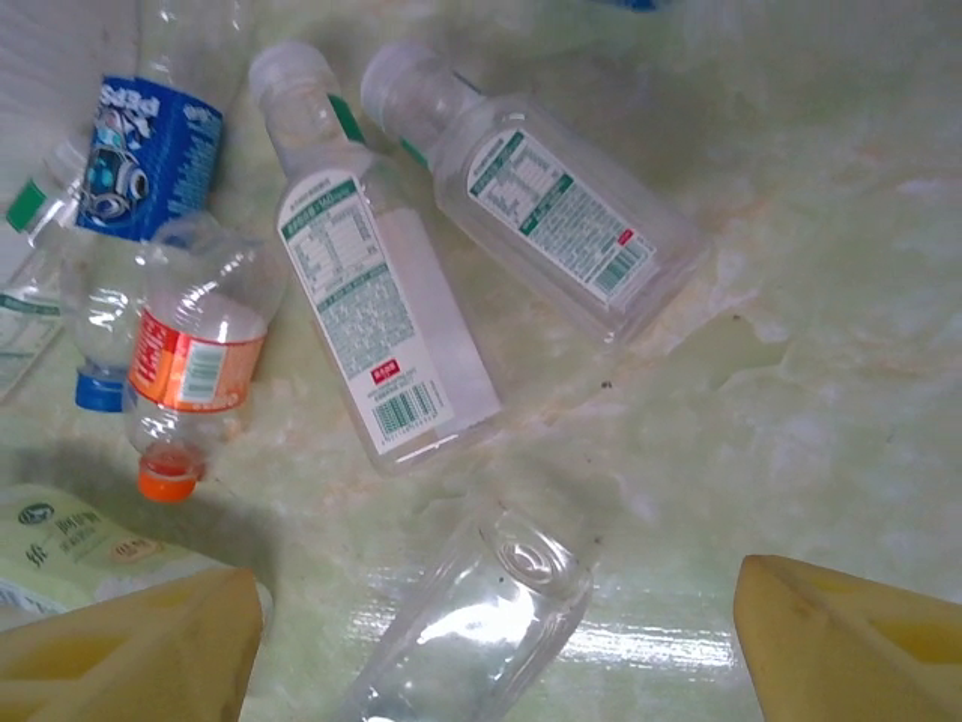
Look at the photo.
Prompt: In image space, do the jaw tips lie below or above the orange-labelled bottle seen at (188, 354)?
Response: Below

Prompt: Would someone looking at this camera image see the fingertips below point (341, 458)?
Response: Yes

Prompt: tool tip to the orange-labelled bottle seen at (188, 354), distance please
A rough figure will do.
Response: Roughly 231 mm

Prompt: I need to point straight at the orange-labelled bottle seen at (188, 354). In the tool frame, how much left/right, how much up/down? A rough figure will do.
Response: Left: 140 mm, then down: 38 mm

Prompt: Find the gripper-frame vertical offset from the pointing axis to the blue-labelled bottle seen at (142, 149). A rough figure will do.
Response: Up: 47 mm

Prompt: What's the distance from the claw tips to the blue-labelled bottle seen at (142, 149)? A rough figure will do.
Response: Roughly 294 mm

